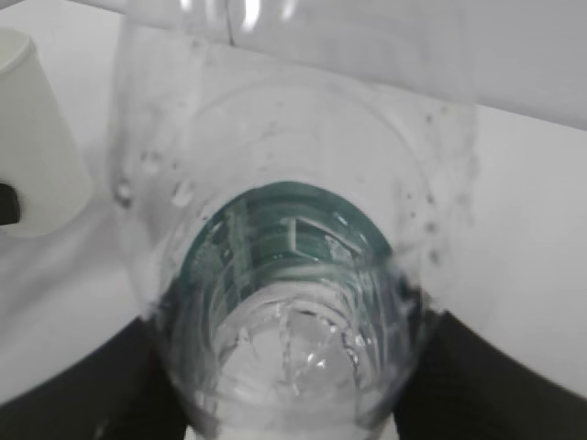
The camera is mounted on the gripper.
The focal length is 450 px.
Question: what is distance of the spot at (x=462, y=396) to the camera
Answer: Roughly 6.6 centimeters

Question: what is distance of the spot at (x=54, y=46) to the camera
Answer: Roughly 58.6 centimeters

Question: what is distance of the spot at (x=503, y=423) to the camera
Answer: Roughly 5.8 centimeters

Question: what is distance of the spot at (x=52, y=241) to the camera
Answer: Roughly 32.8 centimeters

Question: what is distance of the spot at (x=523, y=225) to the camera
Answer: Roughly 29.8 centimeters

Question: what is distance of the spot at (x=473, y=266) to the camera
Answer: Roughly 27.8 centimeters

